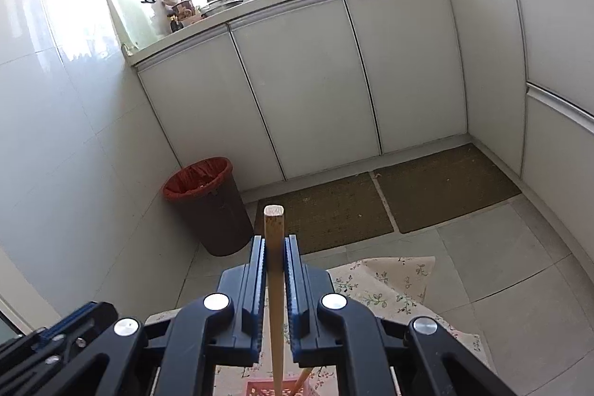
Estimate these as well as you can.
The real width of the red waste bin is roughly 0.21 m.
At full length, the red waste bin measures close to 0.36 m.
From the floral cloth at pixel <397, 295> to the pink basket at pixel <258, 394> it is 0.26 m.
